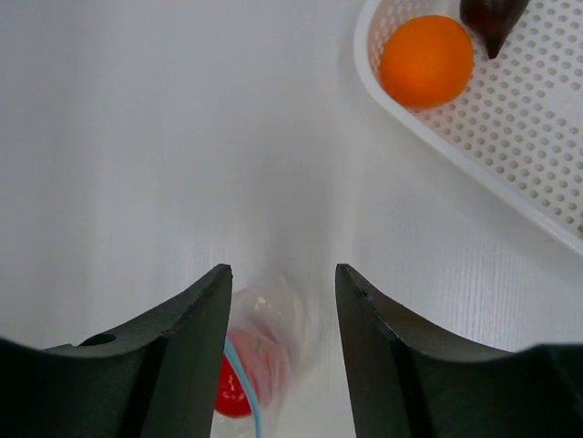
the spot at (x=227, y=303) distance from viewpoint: 13.8 cm
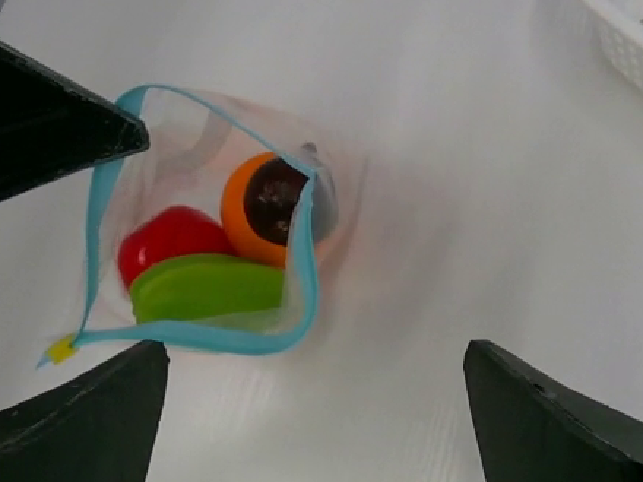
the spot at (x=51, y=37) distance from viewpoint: 64.6 cm
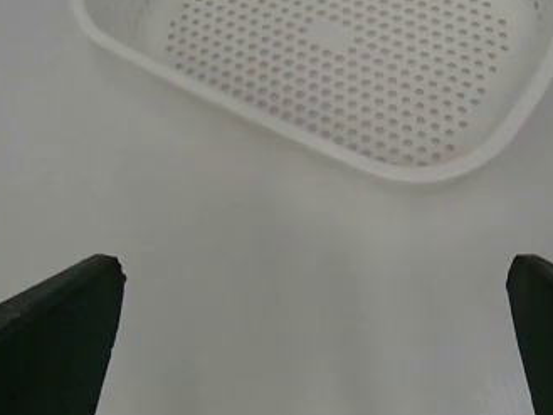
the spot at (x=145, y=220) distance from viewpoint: 51.4 cm
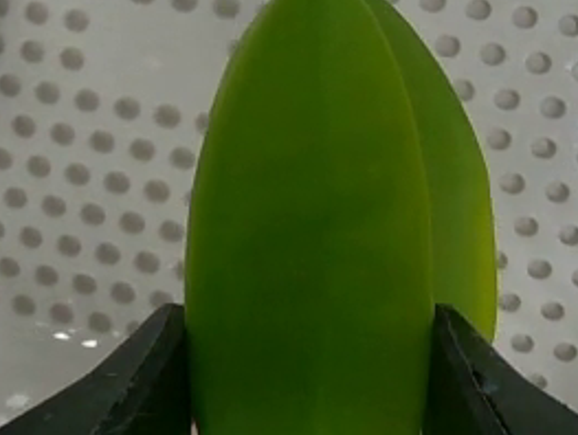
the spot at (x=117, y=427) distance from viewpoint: 9.2 cm
